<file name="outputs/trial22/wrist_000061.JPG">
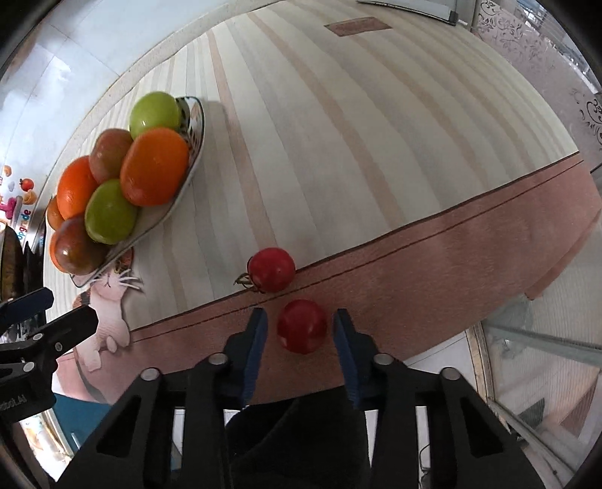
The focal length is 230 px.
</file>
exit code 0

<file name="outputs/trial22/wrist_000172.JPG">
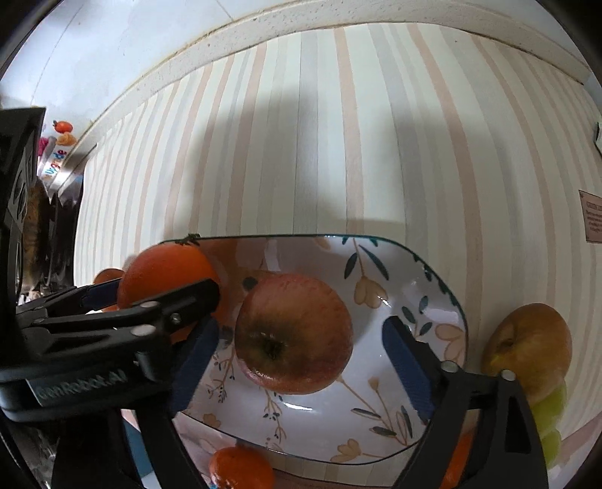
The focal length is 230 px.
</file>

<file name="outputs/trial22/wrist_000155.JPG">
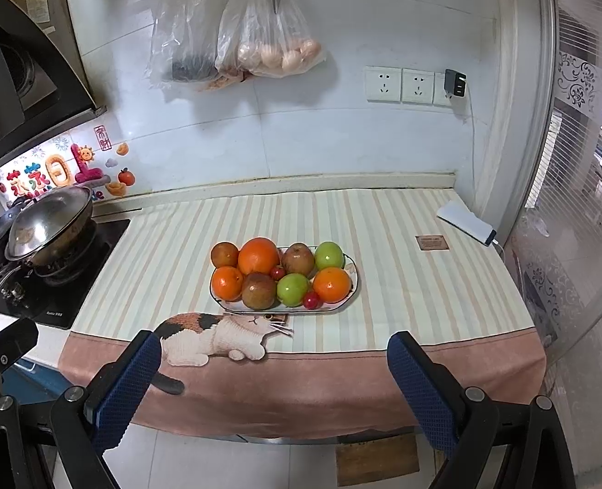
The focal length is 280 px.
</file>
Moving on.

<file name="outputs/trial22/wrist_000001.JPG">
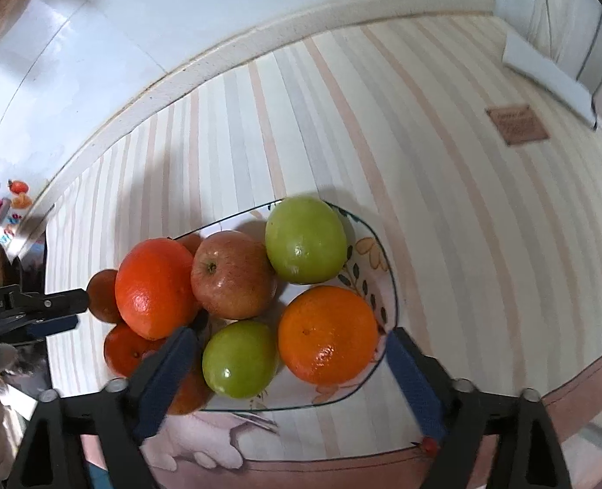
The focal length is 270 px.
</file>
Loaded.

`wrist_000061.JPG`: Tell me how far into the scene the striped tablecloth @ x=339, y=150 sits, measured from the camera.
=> The depth is 149 mm.
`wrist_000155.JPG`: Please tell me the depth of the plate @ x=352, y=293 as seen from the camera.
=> That's 482 mm.
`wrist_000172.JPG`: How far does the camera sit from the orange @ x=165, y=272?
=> Close to 116 mm.
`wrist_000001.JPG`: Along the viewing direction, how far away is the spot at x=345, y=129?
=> I'd say 240 mm.
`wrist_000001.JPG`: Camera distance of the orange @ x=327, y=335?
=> Its depth is about 144 mm.
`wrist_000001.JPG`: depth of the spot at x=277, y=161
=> About 253 mm from the camera.
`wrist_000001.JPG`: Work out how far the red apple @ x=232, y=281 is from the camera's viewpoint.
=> 162 mm or so.
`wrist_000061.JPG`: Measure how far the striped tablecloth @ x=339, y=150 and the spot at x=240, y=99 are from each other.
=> Around 120 mm.
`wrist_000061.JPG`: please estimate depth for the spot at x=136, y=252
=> It's about 184 mm away.
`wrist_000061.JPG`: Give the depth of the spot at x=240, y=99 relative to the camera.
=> It's roughly 184 mm from the lens.
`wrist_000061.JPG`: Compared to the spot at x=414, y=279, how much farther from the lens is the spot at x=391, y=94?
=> Something like 21 mm.
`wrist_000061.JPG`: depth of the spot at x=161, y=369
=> Roughly 161 mm from the viewpoint.
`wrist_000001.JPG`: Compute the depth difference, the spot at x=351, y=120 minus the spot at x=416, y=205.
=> The spot at x=351, y=120 is farther by 37 mm.
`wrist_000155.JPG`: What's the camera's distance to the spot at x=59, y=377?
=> I'd estimate 446 mm.
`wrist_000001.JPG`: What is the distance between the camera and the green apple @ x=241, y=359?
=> Roughly 158 mm.
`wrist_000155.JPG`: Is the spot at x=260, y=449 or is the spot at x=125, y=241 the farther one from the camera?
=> That's the spot at x=260, y=449.
